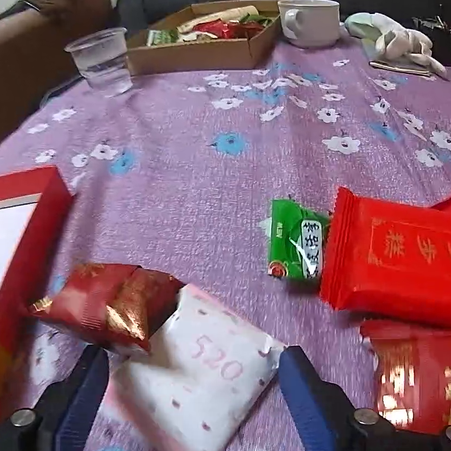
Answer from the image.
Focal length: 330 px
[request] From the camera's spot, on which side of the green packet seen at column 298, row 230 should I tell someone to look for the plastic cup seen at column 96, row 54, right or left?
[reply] Left
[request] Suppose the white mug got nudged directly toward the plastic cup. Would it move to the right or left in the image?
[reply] Left
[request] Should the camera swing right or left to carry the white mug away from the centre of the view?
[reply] Left
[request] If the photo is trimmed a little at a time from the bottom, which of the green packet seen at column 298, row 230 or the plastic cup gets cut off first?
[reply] The green packet
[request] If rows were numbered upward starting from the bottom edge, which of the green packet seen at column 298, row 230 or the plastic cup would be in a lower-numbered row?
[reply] The green packet
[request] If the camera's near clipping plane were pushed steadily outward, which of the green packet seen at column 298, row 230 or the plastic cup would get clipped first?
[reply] The green packet
